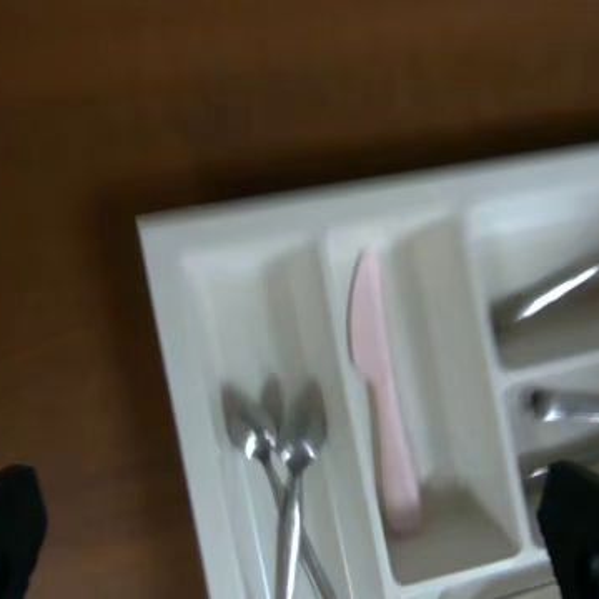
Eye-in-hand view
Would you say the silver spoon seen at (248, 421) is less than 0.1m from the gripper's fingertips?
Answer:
no
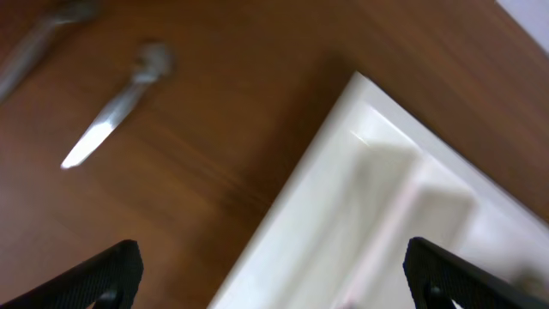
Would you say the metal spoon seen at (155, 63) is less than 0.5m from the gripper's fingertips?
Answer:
yes
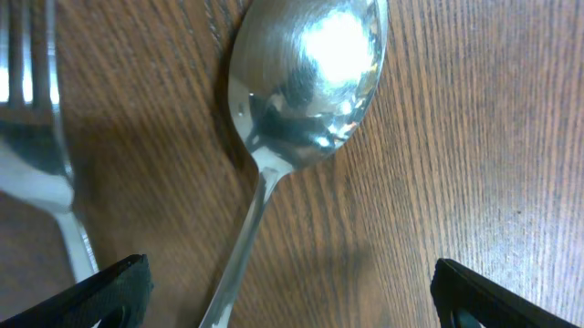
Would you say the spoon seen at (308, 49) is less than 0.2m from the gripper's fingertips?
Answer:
yes
